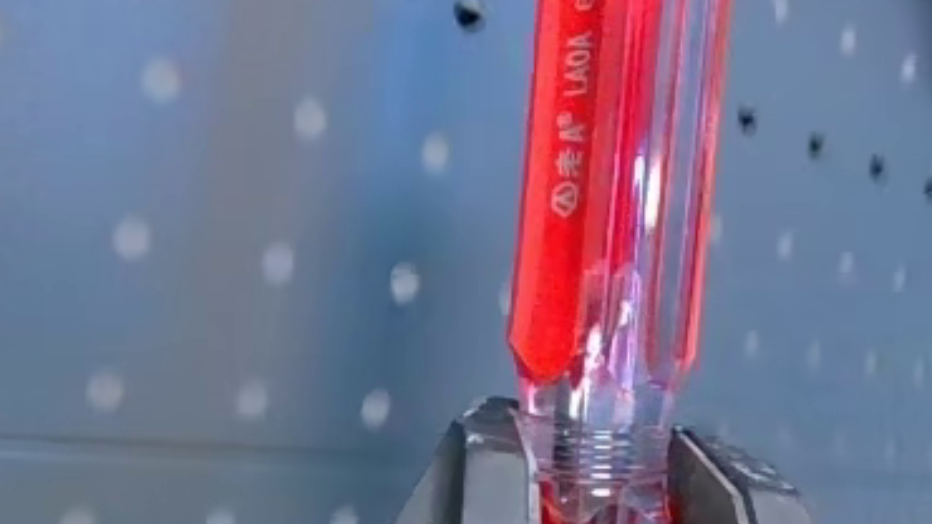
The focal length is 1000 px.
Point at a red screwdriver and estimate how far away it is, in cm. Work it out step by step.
Location: (623, 142)
Opposite edges: (518, 258), (701, 274)
Span in pixels = √((701 − 518)² + (274 − 258)²) = 184 px
Physical span ≈ 3.2 cm
Depth = focal length × physical span ÷ span in pixels = 1000 × 3.2 ÷ 184 = 17.4 cm
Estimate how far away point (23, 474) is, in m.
0.148
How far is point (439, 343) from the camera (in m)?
0.181
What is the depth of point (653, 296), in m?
0.170
